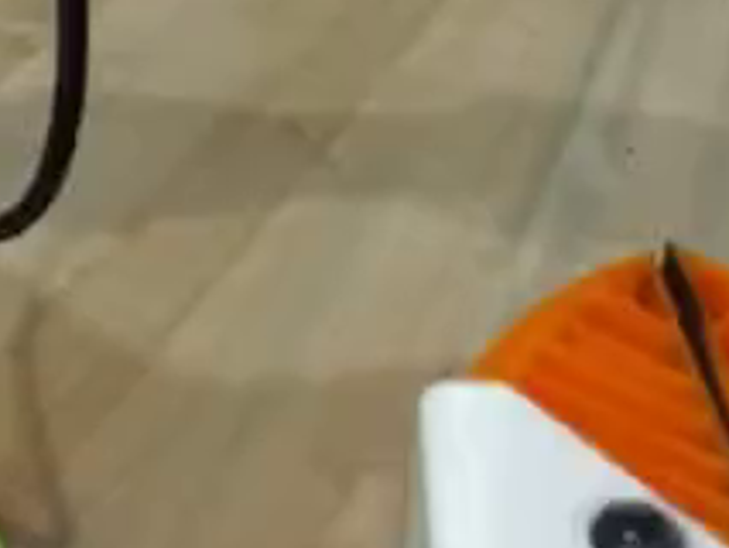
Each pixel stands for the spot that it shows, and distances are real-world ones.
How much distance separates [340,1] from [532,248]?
210 mm

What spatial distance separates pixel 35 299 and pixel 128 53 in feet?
0.580

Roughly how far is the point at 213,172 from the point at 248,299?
0.080 m

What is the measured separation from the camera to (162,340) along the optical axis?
16.34 inches

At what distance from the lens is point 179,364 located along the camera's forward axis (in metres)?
0.407

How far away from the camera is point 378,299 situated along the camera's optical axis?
44.9 centimetres

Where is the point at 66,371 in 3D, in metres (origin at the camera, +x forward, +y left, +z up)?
(0.396, 0.094, -0.031)

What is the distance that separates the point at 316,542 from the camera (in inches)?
14.16

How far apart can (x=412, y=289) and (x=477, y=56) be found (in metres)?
0.194

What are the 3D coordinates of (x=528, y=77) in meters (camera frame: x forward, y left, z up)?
(0.603, -0.080, 0.096)

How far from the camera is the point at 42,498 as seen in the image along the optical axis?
35.6 cm

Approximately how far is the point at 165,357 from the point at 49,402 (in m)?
0.042

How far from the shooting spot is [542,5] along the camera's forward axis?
67.0cm

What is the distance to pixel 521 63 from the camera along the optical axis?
0.612 m

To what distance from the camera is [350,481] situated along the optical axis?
379 mm

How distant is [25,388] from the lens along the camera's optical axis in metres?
0.389

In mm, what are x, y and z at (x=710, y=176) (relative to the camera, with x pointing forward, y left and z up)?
(556, -155, 44)

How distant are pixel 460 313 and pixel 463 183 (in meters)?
0.086
